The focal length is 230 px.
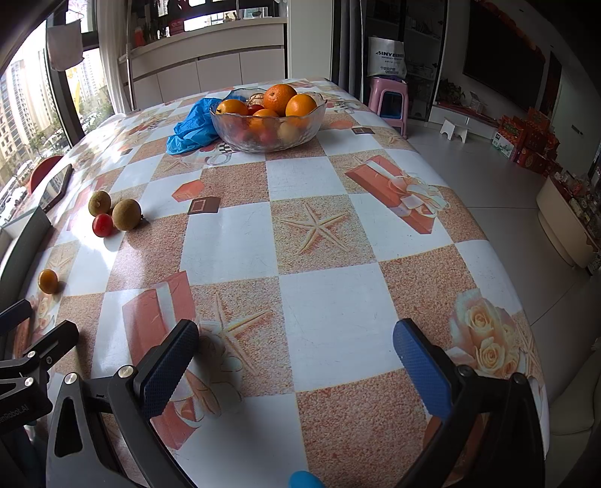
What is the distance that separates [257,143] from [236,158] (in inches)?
1.27

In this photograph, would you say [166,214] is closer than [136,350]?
No

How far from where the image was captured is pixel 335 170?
0.649ft

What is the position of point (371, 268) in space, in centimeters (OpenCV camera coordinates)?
(4.7, 0.7, 13.5)

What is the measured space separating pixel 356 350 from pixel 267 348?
0.04 metres

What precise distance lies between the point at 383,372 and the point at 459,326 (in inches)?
2.21

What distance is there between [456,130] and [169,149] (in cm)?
246.3

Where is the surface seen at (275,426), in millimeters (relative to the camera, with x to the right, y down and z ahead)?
(-9, 78, 84)

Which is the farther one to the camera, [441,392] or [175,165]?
[175,165]

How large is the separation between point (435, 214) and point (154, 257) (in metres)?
0.21

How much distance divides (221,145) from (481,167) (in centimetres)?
207.5

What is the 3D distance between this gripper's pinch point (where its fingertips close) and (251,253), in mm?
50

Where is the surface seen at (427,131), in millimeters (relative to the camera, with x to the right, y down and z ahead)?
(1222, -1154, 1647)

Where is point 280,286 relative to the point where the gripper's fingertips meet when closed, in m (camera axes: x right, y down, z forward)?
(-0.010, -0.020, 0.000)

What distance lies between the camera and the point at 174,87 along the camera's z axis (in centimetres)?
107.6

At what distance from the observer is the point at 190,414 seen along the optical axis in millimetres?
85

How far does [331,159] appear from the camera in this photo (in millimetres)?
211

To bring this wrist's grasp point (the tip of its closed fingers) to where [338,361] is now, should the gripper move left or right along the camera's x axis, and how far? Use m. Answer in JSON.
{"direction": "right", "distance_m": 0.020}

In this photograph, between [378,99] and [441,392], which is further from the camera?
[378,99]

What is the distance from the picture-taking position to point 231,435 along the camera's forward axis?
0.264 ft

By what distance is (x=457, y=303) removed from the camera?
0.12 meters

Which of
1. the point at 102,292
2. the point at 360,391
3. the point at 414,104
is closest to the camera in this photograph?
the point at 360,391

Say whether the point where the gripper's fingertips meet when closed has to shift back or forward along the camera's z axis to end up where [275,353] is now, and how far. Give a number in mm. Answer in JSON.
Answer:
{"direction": "back", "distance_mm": 23}

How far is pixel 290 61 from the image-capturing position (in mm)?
1031

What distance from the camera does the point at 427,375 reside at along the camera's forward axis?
70 millimetres

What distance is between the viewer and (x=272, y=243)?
148 mm

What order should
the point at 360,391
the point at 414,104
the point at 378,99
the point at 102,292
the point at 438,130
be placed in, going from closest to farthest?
the point at 360,391 → the point at 102,292 → the point at 378,99 → the point at 414,104 → the point at 438,130
